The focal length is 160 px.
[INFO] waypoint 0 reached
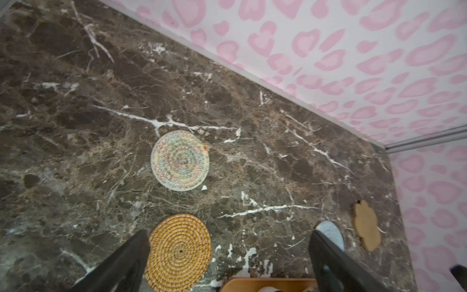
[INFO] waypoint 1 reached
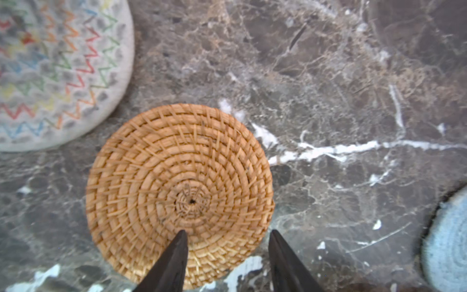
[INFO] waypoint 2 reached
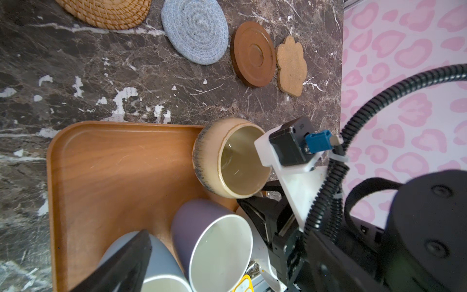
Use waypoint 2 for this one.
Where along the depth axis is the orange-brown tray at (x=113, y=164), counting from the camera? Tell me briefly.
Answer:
7.7 in, roughly.
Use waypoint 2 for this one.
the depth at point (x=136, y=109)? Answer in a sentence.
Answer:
It's roughly 8.3 in from the lens.
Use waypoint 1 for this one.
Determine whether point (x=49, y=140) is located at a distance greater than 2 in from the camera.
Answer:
yes
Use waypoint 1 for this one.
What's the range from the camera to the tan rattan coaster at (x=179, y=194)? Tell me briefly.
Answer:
3.8 in, roughly.
